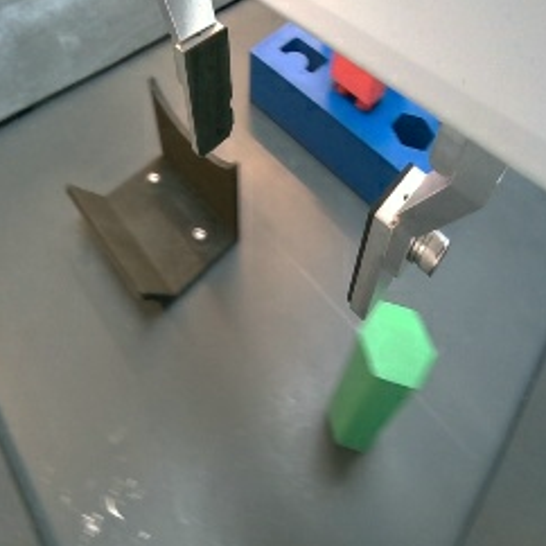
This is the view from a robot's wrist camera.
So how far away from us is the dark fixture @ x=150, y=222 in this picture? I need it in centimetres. 33.7 centimetres
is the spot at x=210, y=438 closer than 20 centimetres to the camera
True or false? False
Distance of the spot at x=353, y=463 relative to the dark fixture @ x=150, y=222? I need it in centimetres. 24.1 centimetres
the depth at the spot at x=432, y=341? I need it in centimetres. 30.9 centimetres
